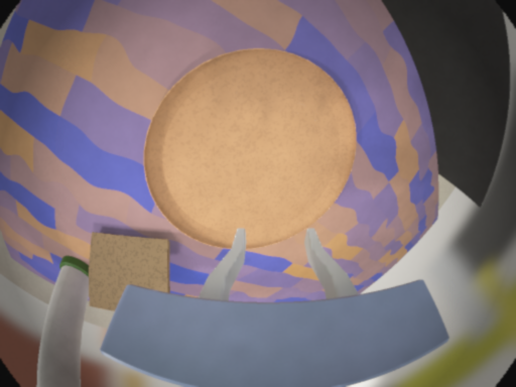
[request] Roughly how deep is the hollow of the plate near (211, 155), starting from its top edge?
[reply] 1.5 centimeters
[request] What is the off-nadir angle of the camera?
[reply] 37°
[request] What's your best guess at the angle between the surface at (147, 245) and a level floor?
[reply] 58°
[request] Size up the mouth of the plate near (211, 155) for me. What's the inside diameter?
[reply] 26.6 centimeters
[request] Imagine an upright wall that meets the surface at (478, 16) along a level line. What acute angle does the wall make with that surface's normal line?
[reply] 90°
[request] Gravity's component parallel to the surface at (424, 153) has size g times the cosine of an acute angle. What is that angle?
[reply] 90°
